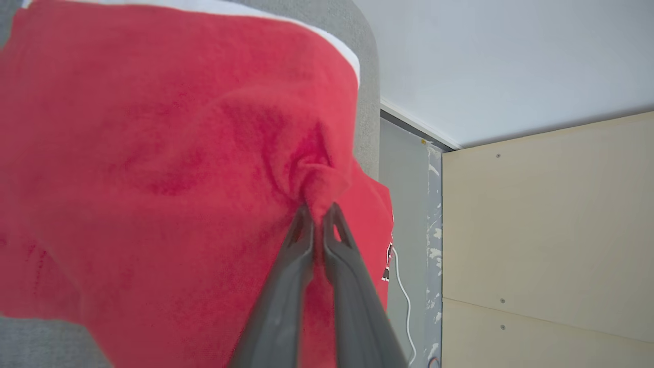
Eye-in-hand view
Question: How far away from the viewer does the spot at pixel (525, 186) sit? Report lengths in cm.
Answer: 88.0 cm, roughly.

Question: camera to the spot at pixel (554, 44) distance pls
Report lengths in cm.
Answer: About 48.4 cm from the camera.

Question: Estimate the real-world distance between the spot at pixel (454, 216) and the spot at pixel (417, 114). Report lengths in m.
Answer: They're about 0.517 m apart.

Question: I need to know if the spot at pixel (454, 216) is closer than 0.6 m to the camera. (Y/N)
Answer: N

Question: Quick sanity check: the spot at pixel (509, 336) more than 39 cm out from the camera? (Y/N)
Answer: Y

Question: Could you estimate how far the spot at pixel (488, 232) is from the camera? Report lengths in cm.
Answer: The spot at pixel (488, 232) sits about 96.8 cm away.

